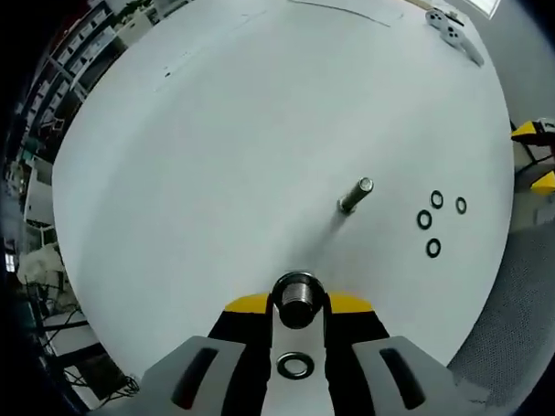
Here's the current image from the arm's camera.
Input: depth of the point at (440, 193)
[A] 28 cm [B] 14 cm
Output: B
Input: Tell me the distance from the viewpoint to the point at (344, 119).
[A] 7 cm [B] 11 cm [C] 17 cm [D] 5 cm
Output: C
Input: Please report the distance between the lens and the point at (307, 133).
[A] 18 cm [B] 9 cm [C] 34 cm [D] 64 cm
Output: A
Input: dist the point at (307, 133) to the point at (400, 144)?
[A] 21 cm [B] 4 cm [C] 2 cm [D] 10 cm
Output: D
